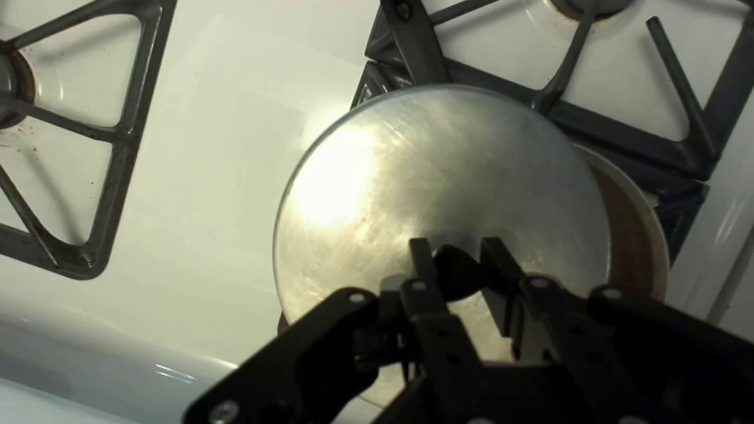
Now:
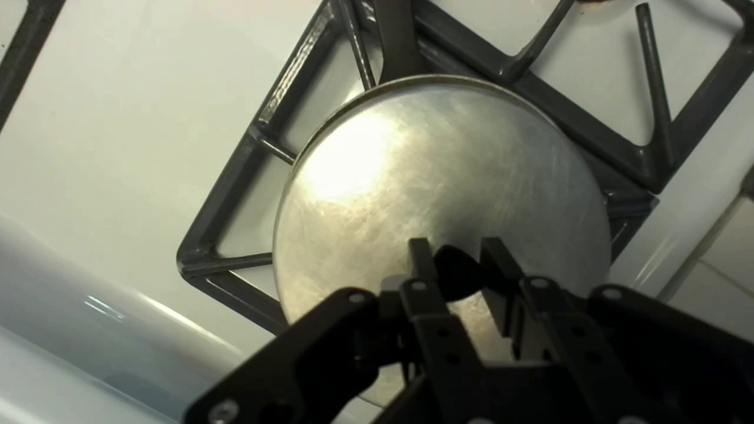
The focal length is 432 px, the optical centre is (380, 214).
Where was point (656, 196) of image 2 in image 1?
[704, 183]
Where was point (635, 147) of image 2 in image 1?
[673, 143]
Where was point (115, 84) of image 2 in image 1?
[196, 196]
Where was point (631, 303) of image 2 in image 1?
on the gripper
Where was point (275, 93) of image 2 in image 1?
hidden
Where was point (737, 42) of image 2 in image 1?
[749, 24]
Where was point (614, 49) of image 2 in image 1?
[631, 58]
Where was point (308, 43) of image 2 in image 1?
hidden
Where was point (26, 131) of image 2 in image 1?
[131, 253]
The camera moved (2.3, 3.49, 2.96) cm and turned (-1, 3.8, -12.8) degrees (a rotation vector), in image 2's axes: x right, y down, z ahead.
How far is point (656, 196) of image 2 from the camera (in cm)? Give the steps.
In image 1: (704, 183)
Lens distortion: small
With the camera's turn undone = (704, 183) rotated by (1, -3.8, 12.8) degrees = (661, 243)
Shift in y = 243 - 196 = 47 px
Pixels from centre = 243 - 214 = 29 px
Depth = (focal length × move down - pixels from centre × move ahead) / shift = (432 × 3.49 - 29 × 2.96) / 47 = (1507.68 - 85.84) / 47 = 1421.84 / 47 = 30.3 cm
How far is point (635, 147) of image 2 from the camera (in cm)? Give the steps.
In image 1: (673, 143)
Lens distortion: small
With the camera's turn undone = (673, 143) rotated by (1, -3.8, 12.8) degrees = (642, 199)
Shift in y = 199 - 147 = 52 px
Pixels from centre = 199 - 214 = -15 px
Depth = (focal length × move down - pixels from centre × move ahead) / shift = (432 × 3.49 - (-15) × 2.96) / 52 = (1507.68 - (-44.4)) / 52 = 1552.08 / 52 = 29.8 cm
